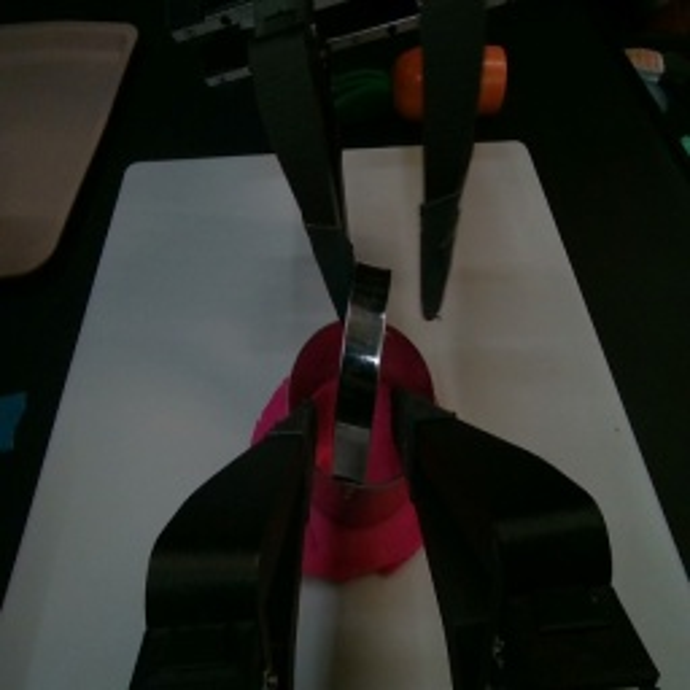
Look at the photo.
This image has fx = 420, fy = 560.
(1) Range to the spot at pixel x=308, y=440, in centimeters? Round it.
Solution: 12
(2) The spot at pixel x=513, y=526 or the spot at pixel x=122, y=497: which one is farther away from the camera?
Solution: spot at pixel x=122, y=497
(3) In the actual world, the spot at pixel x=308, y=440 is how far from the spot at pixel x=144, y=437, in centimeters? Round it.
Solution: 13
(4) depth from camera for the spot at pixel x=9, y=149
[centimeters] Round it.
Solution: 31
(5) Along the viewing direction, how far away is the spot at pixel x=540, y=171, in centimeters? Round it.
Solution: 30
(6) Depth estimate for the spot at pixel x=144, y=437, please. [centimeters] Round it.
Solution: 21
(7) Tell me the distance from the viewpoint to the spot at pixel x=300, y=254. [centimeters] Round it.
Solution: 27
